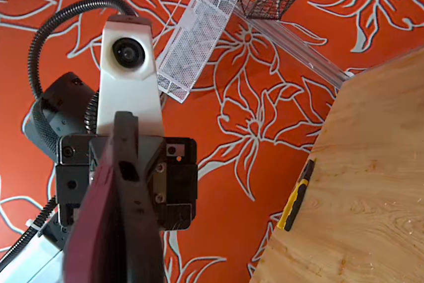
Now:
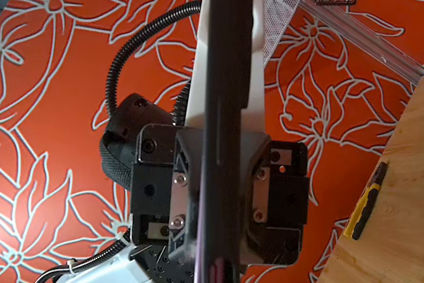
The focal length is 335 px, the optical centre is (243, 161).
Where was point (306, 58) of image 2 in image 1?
[241, 62]
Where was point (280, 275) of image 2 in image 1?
[221, 268]
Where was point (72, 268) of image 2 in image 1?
moved
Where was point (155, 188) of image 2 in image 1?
moved
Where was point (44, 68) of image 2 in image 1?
out of view
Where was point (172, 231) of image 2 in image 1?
moved
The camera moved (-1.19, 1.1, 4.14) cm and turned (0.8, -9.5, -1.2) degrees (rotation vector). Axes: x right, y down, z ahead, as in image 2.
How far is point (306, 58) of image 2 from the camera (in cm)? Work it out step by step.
In image 1: (241, 62)
Lens distortion: small, but non-square pixels can throw off triangulation
Depth by eye ~ 85.3 cm
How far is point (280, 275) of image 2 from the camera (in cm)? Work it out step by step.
In image 1: (221, 268)
Lens distortion: small, but non-square pixels can throw off triangulation
Depth by eye ~ 82.9 cm
